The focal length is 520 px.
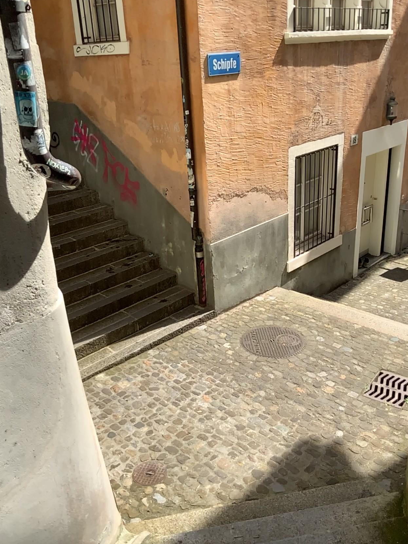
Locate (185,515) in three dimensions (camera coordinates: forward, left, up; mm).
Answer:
(3440, 121, -1609)

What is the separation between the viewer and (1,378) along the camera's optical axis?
6.19 ft

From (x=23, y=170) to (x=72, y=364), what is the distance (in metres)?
0.88

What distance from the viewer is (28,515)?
210 centimetres

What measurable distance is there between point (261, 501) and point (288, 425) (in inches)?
42.9

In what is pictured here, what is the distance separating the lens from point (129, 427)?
14.8ft

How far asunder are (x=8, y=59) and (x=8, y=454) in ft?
4.56

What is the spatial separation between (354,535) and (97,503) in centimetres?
141

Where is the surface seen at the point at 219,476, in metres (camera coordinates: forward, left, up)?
(3.88, -0.12, -1.52)

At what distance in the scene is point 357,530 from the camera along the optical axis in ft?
9.49

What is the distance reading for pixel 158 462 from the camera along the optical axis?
13.3ft

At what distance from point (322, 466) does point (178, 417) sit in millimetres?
1376

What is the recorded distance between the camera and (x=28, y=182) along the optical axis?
5.90 ft

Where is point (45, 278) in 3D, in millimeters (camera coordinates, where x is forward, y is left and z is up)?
(2027, 611, -23)

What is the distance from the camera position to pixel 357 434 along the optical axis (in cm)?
434

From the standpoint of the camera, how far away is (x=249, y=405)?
4.86 metres

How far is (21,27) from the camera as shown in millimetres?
1564

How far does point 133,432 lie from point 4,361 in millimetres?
2767
